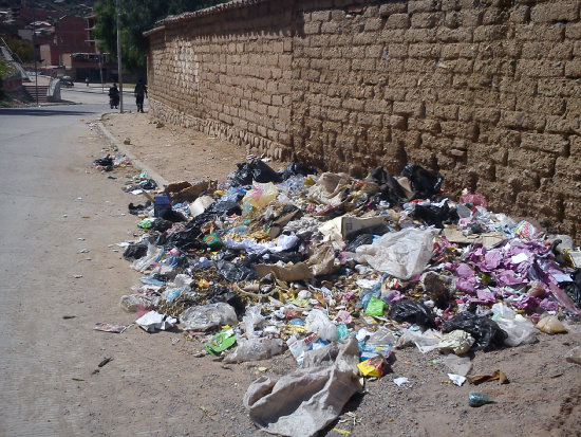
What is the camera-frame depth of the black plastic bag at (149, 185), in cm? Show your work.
Edge pixels: (138, 185), (157, 185)
Actual span across the line of sight ≈ 36.2 cm
Span in the image = 157 - 138 = 19 px
Focal length ≈ 600 px
Depth = focal length × actual span / span in the image = 600 × 36.2 / 19 = 1143.2 cm
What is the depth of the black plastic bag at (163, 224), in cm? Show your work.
Edge pixels: (152, 225), (172, 225)
Actual span across the line of sight ≈ 29.4 cm
Span in the image = 172 - 152 = 20 px
Depth = focal length × actual span / span in the image = 600 × 29.4 / 20 = 882.0 cm
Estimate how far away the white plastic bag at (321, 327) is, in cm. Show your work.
Edge pixels: (306, 318), (337, 338)
Actual span across the line of sight ≈ 33.0 cm
Span in the image = √((337 - 306)² + (338 - 318)²) = 37 px
Depth = focal length × actual span / span in the image = 600 × 33.0 / 37 = 535.1 cm
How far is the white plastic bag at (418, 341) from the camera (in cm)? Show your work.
Edge pixels: (400, 331), (440, 342)
Actual span across the line of sight ≈ 34.1 cm
Span in the image = √((440 - 400)² + (342 - 331)²) = 41 px
Depth = focal length × actual span / span in the image = 600 × 34.1 / 41 = 499.0 cm
